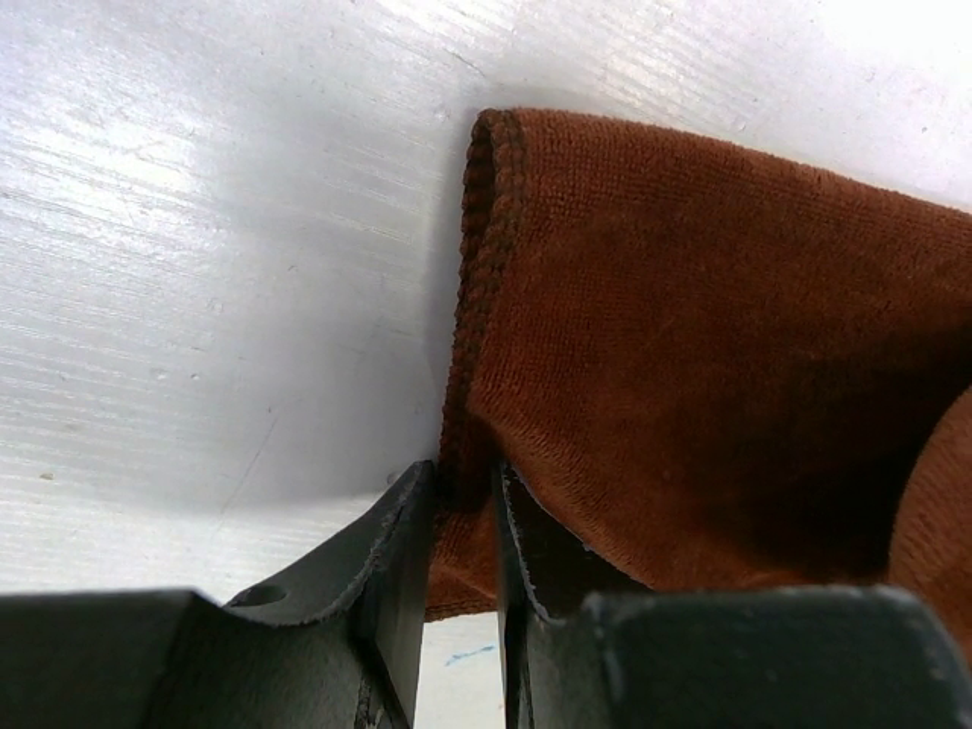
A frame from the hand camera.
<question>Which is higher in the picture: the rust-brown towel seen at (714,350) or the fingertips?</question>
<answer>the rust-brown towel seen at (714,350)</answer>
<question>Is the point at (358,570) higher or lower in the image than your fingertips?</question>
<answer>lower</answer>
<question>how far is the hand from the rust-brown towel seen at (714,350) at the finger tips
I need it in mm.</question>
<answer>about 69 mm</answer>
